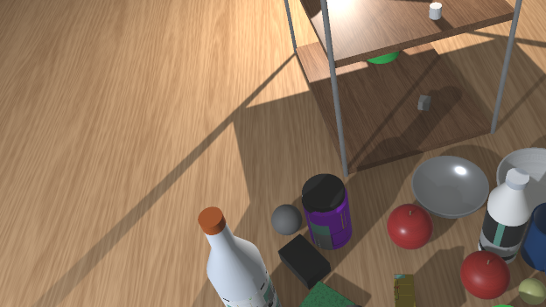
Which has the larger depth value, the point at (462, 87) or the ball located at (286, 219)?
A: the point at (462, 87)
B: the ball located at (286, 219)
A: the point at (462, 87)
Relative to the camera, is the point at (418, 73) nearer than the point at (416, 215)?
A: No
B: Yes
A: No
How far off is the bowl located at (450, 186) from whoever took this picture?
A: 1.306 m
B: 0.909 m
B: 0.909 m
Quick one: depth of the point at (365, 67)?
A: 0.288 m
B: 2.329 m
C: 1.161 m
D: 0.579 m
C: 1.161 m
What is the distance between the bowl located at (450, 186) and the ball located at (286, 219), measured point to point?
A: 0.318 m
B: 0.456 m
A: 0.318 m
depth from camera for the point at (493, 201)
A: 0.129 m
B: 0.401 m
C: 0.228 m
D: 0.708 m
D: 0.708 m
